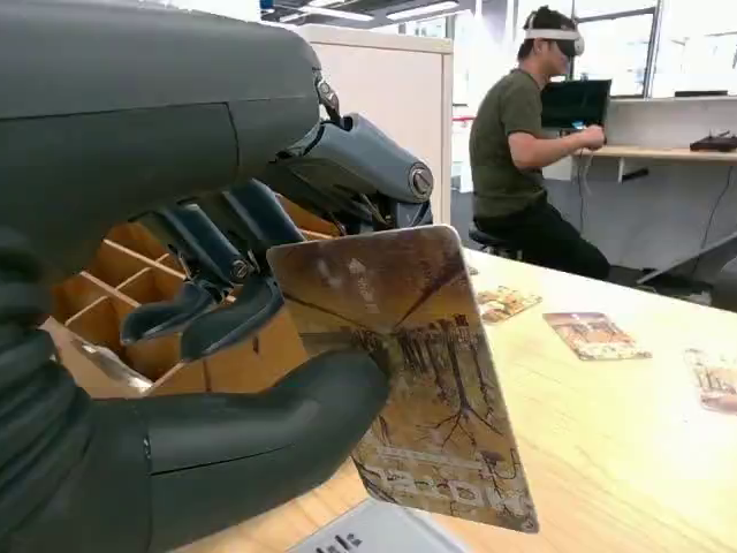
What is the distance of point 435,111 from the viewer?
549mm

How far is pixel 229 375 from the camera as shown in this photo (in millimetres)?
200

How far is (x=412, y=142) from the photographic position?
0.542 meters

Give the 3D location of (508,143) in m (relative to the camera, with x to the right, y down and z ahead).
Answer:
(0.466, -0.443, 1.622)

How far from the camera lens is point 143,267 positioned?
28.0cm

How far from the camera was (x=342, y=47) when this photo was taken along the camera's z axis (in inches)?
18.46

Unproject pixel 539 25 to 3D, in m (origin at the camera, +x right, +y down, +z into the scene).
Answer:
(0.547, -0.801, 1.547)

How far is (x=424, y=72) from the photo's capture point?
52.8 centimetres

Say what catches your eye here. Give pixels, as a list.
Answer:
- brown picture card (415, 381)

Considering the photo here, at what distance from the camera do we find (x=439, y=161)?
1.866 feet

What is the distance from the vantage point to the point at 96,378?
8.38 inches
